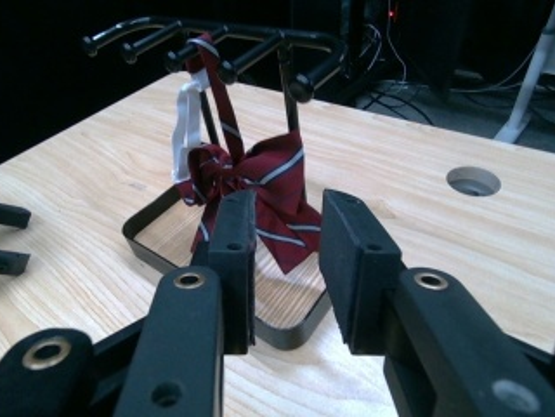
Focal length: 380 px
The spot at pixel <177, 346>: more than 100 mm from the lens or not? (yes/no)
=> No.
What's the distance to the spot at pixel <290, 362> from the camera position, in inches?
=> 10.6 in.
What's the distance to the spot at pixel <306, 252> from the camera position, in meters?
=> 0.289 m.
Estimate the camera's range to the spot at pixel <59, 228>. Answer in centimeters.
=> 40.1 cm.
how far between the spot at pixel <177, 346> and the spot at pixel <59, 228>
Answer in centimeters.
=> 41.5 cm.
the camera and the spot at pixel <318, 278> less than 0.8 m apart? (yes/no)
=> Yes.
